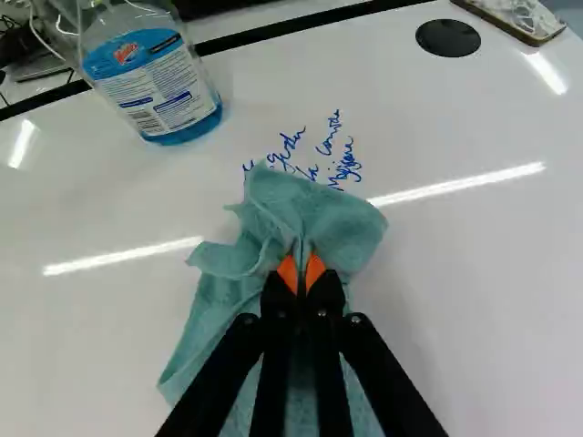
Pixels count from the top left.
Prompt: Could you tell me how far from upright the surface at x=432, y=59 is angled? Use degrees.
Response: 90

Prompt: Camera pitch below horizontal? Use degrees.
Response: 67

